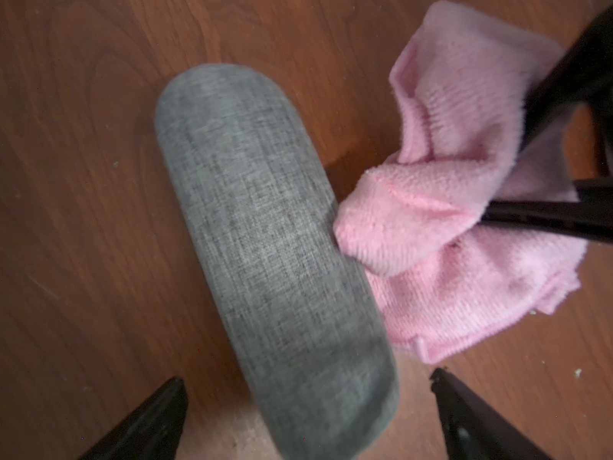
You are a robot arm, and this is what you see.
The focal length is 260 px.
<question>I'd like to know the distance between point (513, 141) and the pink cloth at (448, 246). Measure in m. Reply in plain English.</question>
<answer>The estimated distance from the pink cloth at (448, 246) to point (513, 141) is 0.041 m.</answer>
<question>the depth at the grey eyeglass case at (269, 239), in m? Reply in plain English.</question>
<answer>The grey eyeglass case at (269, 239) lies at roughly 0.094 m from the camera.</answer>
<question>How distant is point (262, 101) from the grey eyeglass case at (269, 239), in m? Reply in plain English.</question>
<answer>The grey eyeglass case at (269, 239) and point (262, 101) are 0.054 m apart.</answer>
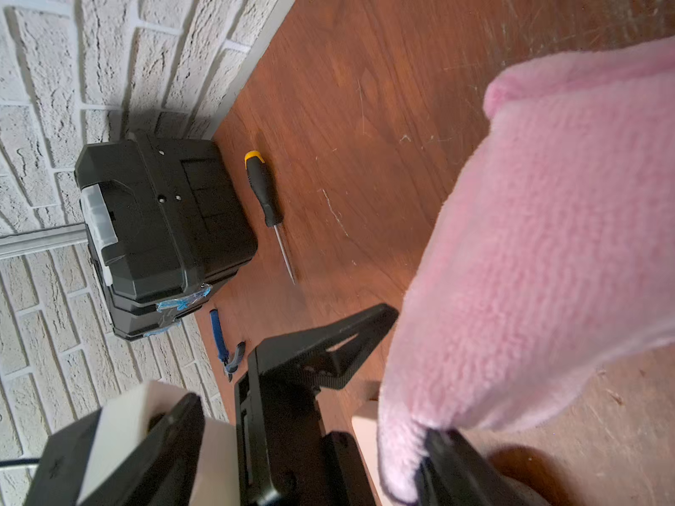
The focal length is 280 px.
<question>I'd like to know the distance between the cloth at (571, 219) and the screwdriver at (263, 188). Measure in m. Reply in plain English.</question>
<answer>The estimated distance from the screwdriver at (263, 188) to the cloth at (571, 219) is 0.312 m.</answer>
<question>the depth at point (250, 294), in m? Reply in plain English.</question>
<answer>Point (250, 294) lies at roughly 0.472 m from the camera.</answer>
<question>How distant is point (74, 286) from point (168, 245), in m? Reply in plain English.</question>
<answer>Point (168, 245) and point (74, 286) are 0.567 m apart.</answer>
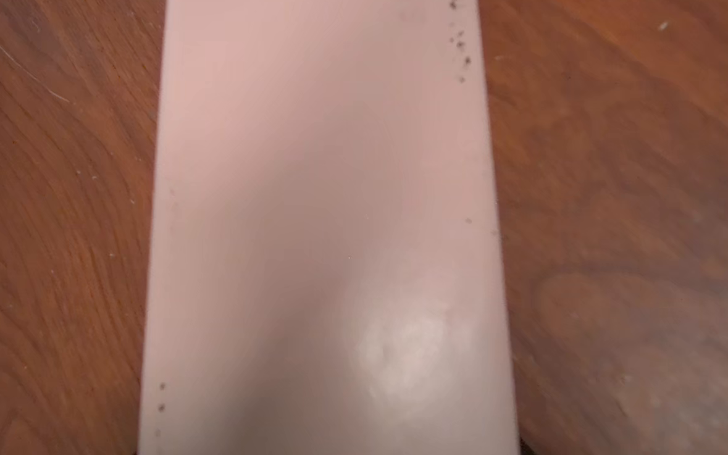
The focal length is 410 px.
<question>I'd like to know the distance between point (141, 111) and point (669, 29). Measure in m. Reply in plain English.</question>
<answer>The estimated distance from point (669, 29) to point (141, 111) is 0.163 m.</answer>
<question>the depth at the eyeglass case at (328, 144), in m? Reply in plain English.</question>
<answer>The eyeglass case at (328, 144) lies at roughly 0.096 m from the camera.</answer>
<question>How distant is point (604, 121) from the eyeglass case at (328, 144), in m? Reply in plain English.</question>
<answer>The eyeglass case at (328, 144) and point (604, 121) are 0.070 m apart.</answer>
